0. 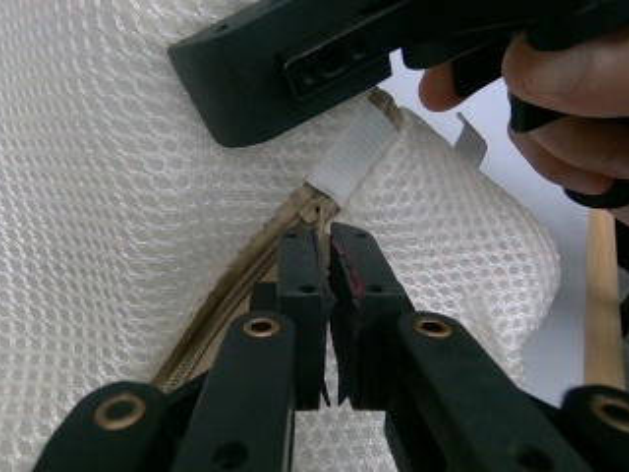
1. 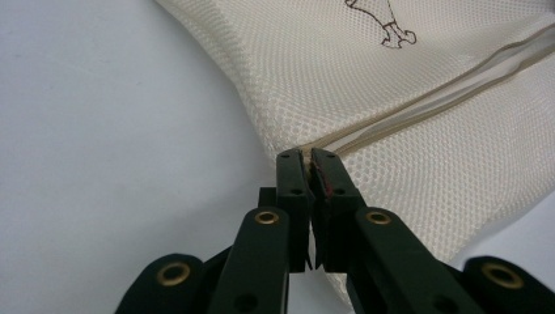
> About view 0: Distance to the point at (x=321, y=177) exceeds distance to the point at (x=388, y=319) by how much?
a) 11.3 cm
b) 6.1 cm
b
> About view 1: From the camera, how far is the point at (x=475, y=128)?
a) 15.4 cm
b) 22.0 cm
b
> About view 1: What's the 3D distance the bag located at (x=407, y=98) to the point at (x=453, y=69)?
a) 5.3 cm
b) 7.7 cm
b
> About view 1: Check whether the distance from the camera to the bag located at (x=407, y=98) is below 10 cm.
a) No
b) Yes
a
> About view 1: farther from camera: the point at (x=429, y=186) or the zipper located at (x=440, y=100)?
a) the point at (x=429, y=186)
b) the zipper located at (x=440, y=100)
b
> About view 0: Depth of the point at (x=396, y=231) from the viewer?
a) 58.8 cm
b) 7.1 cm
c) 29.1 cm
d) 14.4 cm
d
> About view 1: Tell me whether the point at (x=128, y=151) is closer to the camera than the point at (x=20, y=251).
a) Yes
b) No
b
